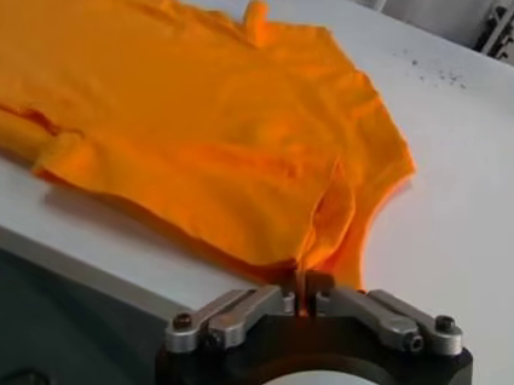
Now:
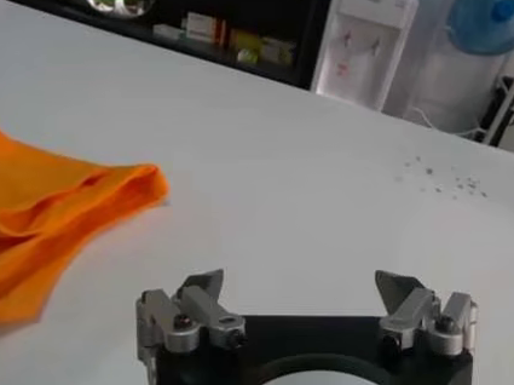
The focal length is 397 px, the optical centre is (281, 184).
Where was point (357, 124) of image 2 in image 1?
[350, 15]
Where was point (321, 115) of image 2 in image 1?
[315, 4]
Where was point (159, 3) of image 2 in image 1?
out of view
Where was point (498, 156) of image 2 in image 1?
[481, 60]
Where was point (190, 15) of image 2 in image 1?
out of view
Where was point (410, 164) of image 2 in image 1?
[398, 54]
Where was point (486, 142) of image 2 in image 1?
hidden
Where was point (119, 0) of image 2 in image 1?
out of view
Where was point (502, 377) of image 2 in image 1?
[459, 212]
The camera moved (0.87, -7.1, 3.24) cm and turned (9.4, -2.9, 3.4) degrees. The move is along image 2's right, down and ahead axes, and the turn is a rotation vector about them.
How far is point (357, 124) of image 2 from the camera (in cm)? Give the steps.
Same point in image 1: (350, 15)
Lens distortion: small
With the camera's turn undone = (350, 15) rotated by (-9.4, 2.9, -3.4) degrees = (359, 82)
Disparity in y = 82 − 124 = -42 px
Pixels from centre = 82 − 184 = -102 px
Depth = (focal length × move down − pixels from centre × move ahead) ÷ disparity = (397 × (-7.1) − (-102) × 3.24) ÷ (-42) = (-2818.7 − (-330.48)) ÷ (-42) = -2488.22 ÷ (-42) = 59.2 cm
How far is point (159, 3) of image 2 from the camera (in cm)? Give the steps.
Same point in image 1: out of view, so can't triangulate
Estimated depth ≈ 197.4 cm
